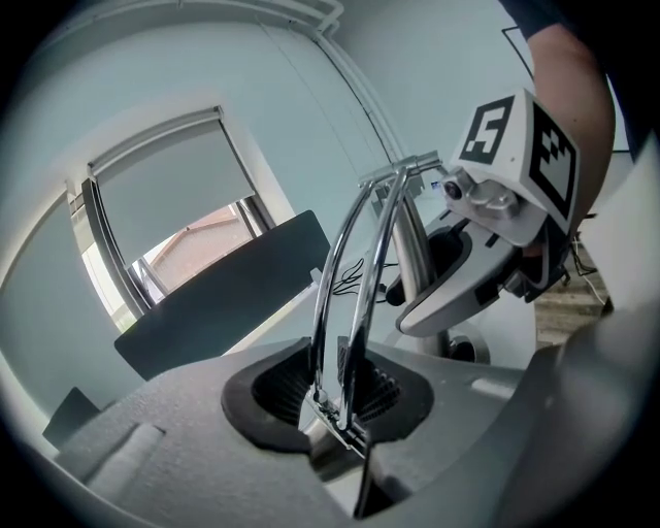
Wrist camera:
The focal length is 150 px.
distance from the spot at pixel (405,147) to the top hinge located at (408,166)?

156.1 cm

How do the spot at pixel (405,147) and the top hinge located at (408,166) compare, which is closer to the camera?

The top hinge located at (408,166)

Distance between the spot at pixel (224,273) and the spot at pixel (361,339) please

45.2 cm

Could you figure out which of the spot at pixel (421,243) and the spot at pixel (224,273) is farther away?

The spot at pixel (224,273)

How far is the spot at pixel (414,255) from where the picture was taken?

10.7 cm

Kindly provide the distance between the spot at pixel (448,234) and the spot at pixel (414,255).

4.9 cm

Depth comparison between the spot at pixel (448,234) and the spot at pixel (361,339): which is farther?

The spot at pixel (448,234)

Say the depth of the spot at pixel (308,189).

66.6 cm

